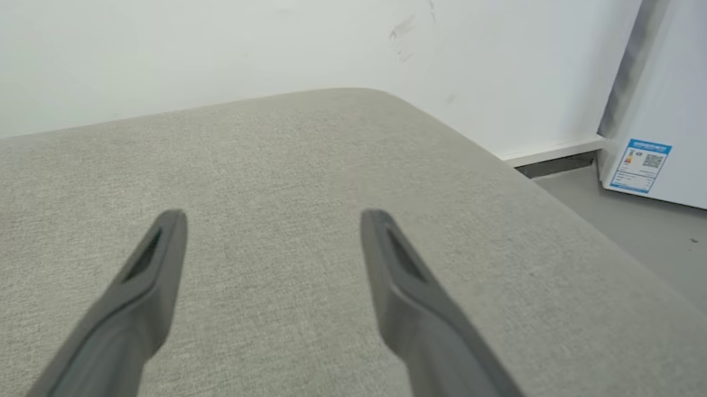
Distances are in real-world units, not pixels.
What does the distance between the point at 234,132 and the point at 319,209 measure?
0.519ft

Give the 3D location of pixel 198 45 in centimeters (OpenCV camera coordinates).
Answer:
(-22.5, -22.5, 61.9)

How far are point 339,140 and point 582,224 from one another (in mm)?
209

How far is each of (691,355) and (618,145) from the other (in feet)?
2.635

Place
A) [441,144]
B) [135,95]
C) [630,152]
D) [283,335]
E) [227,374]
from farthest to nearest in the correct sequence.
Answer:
[630,152]
[135,95]
[441,144]
[283,335]
[227,374]

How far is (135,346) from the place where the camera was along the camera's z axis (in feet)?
0.241

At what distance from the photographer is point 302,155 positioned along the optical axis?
15.69 inches

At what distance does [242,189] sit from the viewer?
1.133 feet

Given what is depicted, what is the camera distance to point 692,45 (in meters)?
0.838

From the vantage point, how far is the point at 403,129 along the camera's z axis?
1.544 ft

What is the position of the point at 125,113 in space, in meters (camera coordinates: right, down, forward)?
(-0.342, -0.130, 0.620)

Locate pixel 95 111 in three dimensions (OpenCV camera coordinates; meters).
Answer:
(-0.380, -0.131, 0.600)

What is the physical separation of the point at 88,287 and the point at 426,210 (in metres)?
0.242

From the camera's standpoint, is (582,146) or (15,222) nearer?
(15,222)

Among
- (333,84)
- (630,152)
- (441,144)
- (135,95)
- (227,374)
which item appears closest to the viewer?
(227,374)

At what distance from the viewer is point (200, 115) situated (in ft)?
1.581

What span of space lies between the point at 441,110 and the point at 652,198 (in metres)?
0.500

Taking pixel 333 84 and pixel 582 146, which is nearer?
pixel 333 84

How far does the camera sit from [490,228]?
1.119 feet

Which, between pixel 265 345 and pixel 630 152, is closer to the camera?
pixel 265 345

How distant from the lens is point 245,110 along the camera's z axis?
49.1 centimetres

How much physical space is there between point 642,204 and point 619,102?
0.212 metres

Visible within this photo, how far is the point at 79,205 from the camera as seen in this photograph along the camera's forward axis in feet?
1.026
